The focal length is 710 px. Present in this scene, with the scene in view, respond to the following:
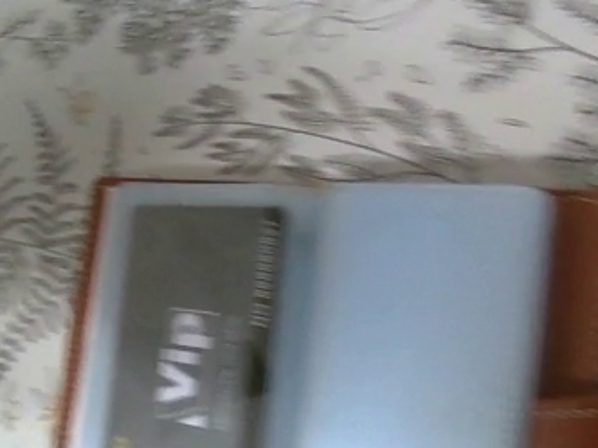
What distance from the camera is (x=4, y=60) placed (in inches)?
10.64

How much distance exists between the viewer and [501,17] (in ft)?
0.57

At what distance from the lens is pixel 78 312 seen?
8.68 inches

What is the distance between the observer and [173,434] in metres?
0.19

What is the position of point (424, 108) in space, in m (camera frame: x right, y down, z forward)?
(0.032, -0.029, 0.179)

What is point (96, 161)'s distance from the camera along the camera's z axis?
23.7cm

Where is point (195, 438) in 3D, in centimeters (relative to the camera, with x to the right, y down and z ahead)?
(-2.7, 5.6, 18.3)

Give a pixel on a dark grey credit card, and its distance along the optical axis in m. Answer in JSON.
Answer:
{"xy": [177, 376], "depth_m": 0.190}

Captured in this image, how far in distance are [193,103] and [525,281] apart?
12.0 centimetres

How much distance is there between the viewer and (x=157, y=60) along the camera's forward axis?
0.23 metres

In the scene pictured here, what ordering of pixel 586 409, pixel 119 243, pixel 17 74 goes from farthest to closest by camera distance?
1. pixel 17 74
2. pixel 119 243
3. pixel 586 409

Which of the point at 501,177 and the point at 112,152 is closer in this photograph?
the point at 501,177

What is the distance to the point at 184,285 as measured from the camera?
193 mm

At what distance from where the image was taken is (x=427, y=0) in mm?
184

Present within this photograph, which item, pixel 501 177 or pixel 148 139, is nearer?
pixel 501 177

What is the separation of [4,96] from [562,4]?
0.20m

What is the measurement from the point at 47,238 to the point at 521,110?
0.524 feet

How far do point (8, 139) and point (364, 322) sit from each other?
0.16 meters
